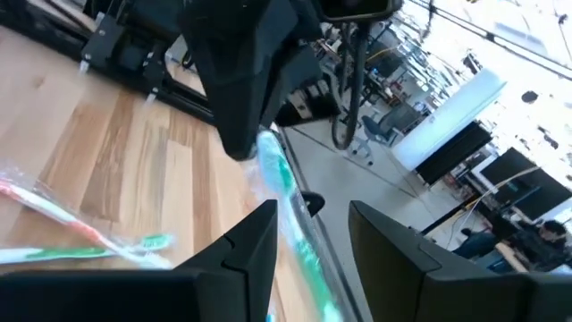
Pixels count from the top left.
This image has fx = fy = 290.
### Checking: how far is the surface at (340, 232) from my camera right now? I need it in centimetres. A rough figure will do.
I'd estimate 257 cm.

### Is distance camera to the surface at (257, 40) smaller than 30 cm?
yes

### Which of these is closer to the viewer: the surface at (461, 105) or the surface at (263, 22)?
Pretty sure it's the surface at (263, 22).

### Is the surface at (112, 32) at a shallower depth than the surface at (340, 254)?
yes

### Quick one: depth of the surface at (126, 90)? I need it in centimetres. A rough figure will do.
It's about 50 cm away.

